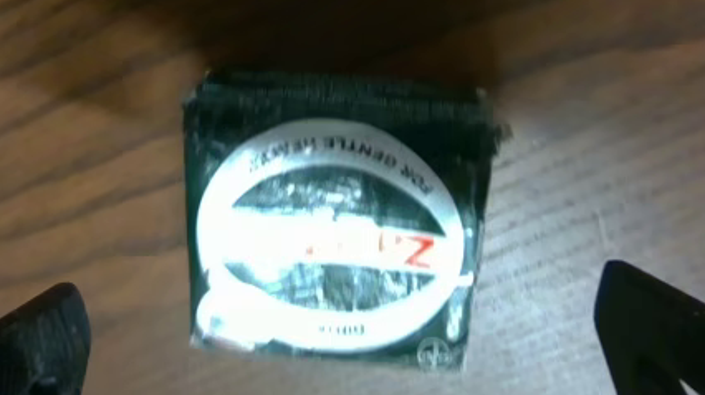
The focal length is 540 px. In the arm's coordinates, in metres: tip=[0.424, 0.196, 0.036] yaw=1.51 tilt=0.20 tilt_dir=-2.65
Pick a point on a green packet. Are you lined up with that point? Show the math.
Green packet: pixel (340, 162)
Where the gripper would land: (338, 271)
Error right in the picture ≈ 0.000 m
Error up in the picture ≈ 0.024 m
Picture right, in the arm's axes = (cos(yaw), sin(yaw)) = (cos(1.51), sin(1.51)) = (0.061, 0.998)
Picture up, in the arm's axes = (-sin(yaw), cos(yaw)) = (-0.998, 0.061)
Move = error right × picture right + error up × picture up = 0.000 × (0.061, 0.998) + 0.024 × (-0.998, 0.061) = (-0.024, 0.001) m
Target = tip + move = (0.424, 0.196) + (-0.024, 0.001) = (0.400, 0.197) m
Length of the move = √((-0.024)² + 0.001²) = 0.024 m
Lined up (within 0.02 m)? 0.024 ≥ 0.02, so no
